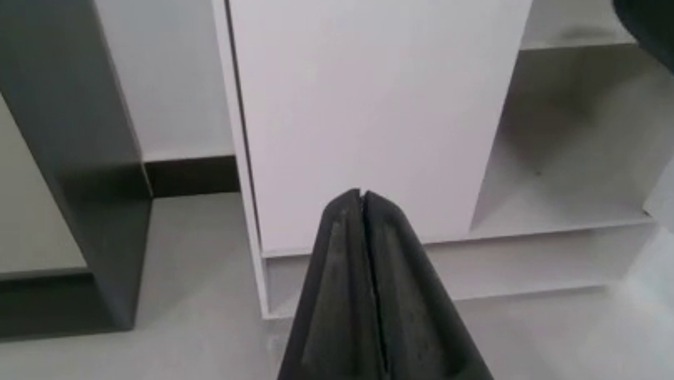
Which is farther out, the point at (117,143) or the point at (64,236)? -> the point at (117,143)
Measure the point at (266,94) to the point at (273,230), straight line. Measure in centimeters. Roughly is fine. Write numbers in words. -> sixteen centimetres
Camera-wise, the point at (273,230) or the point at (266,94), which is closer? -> the point at (266,94)
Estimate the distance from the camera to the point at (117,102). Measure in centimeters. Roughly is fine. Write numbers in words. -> sixty-eight centimetres
